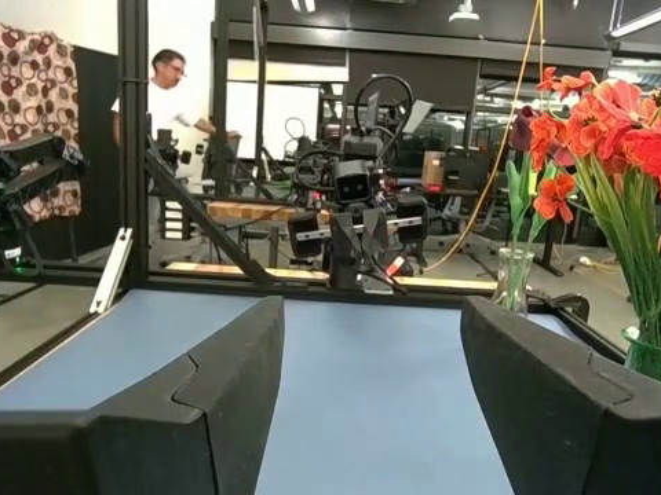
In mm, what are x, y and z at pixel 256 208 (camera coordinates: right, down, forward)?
(-300, -162, 1843)

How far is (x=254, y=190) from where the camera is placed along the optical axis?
217.4 cm

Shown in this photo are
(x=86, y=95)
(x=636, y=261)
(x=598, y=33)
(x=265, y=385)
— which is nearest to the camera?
(x=265, y=385)

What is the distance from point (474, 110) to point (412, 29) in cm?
99.0

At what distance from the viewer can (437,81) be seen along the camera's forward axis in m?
4.351

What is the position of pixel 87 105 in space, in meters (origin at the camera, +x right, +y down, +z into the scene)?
(-1.927, -1.132, 3.563)

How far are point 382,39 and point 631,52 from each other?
2.523 meters

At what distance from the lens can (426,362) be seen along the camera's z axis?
1.860ft

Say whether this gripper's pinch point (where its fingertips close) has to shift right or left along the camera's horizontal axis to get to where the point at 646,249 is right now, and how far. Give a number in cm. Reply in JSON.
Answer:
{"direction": "right", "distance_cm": 21.2}

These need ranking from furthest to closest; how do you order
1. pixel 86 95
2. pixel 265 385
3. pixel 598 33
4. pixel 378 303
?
1. pixel 598 33
2. pixel 86 95
3. pixel 378 303
4. pixel 265 385

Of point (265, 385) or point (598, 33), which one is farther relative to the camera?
point (598, 33)

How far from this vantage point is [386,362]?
560mm

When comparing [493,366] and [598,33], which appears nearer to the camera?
[493,366]

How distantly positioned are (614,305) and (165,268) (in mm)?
3610

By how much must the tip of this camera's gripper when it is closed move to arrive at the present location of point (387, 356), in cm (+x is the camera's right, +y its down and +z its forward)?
(6.1, 12.4, 46.9)

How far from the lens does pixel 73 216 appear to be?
3657 mm

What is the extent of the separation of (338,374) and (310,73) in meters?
4.312

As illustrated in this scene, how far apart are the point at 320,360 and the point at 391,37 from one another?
4351mm

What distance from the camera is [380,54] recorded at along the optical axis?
14.166 feet

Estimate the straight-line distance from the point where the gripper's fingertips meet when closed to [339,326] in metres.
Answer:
0.568

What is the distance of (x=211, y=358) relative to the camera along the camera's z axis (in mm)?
73

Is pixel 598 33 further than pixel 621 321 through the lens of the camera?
Yes

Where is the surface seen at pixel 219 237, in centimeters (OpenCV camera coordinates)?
(-18.6, -1.8, 75.9)

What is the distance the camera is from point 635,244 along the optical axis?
31.3 cm

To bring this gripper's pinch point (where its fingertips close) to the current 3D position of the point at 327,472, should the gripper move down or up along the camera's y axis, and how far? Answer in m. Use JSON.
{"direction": "down", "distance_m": 0.165}

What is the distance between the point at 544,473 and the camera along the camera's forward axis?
7.3cm

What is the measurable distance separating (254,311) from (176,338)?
536mm
